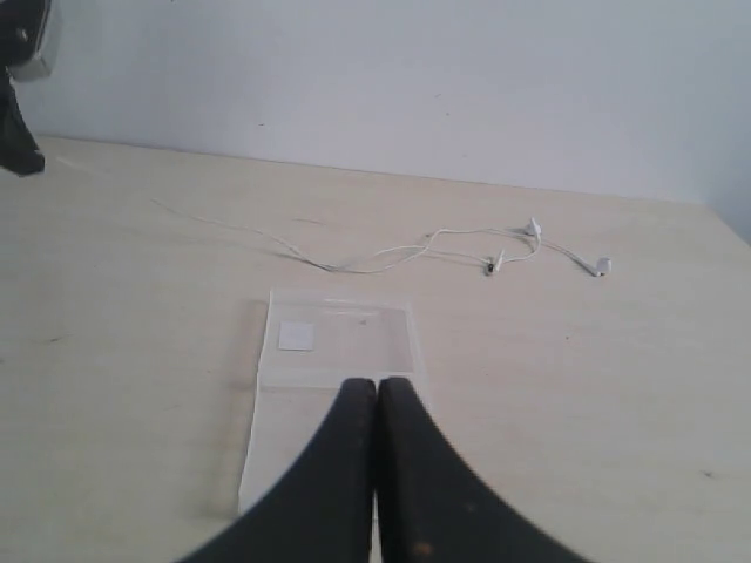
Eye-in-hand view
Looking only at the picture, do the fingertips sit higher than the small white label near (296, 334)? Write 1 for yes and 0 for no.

0.

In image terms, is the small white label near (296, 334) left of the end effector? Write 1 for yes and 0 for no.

1

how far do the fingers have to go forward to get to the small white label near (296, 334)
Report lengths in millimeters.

The small white label near (296, 334) lies ahead of the gripper tips, along the gripper axis, by 284 millimeters.

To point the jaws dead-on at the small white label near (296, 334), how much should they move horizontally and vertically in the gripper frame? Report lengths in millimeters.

To center the small white label near (296, 334) on the tool axis, the gripper moves 56 millimeters to the left and 128 millimeters down.

